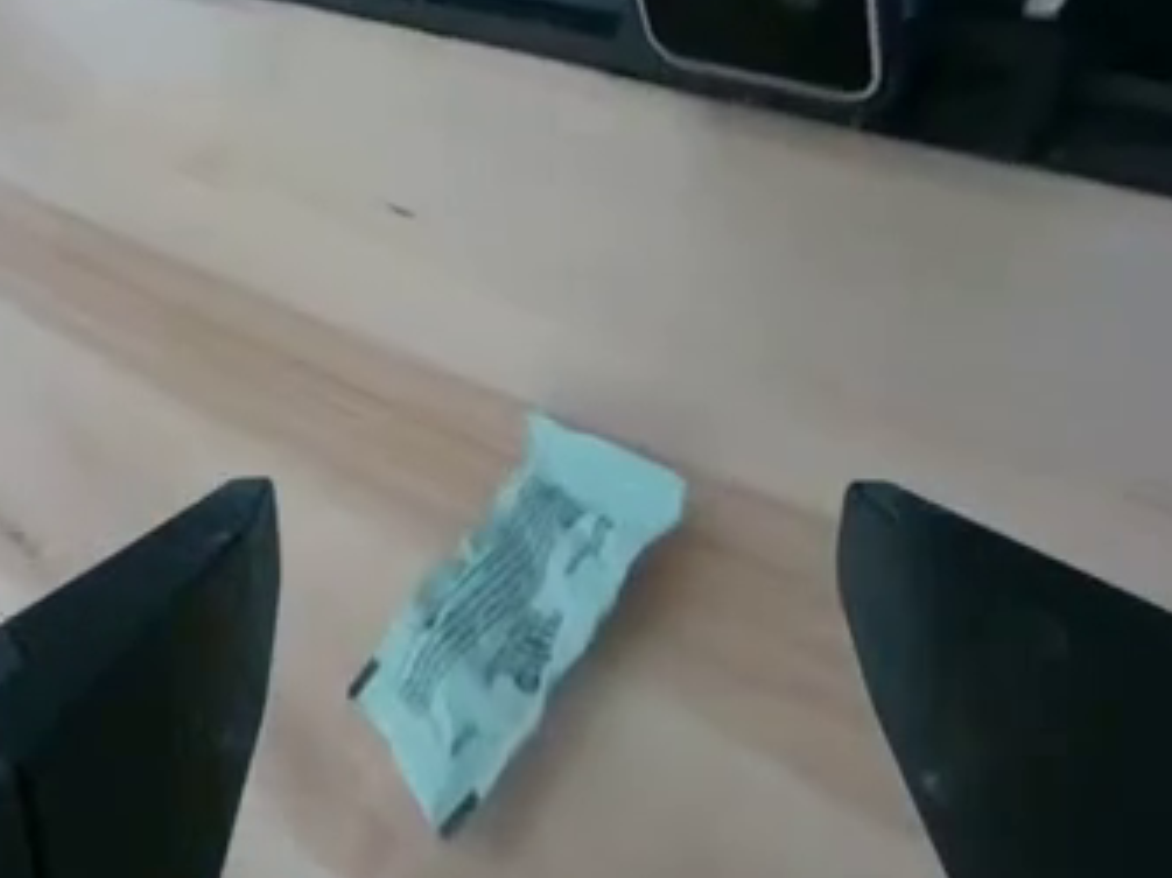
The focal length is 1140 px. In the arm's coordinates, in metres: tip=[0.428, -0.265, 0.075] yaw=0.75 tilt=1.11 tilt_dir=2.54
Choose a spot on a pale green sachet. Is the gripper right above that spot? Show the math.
Pale green sachet: pixel (495, 631)
Going straight down, the gripper lands at: (710, 730)
Error right in the picture ≈ -0.026 m
Error up in the picture ≈ 0.016 m
Picture right, in the arm's axes = (cos(yaw), sin(yaw)) = (cos(0.75), sin(0.75)) = (0.732, 0.682)
Picture up, in the arm's axes = (-sin(yaw), cos(yaw)) = (-0.682, 0.732)
Move = error right · picture right + error up · picture up = -0.026 · (0.732, 0.682) + 0.016 · (-0.682, 0.732) = (-0.030, -0.006) m
Goal = tip + move = (0.428, -0.265) + (-0.030, -0.006) = (0.398, -0.271) m
Length of the move = √((-0.030)² + (-0.006)²) = 0.031 m
Lined up (within 0.02 m)? 0.031 ≥ 0.02, so no
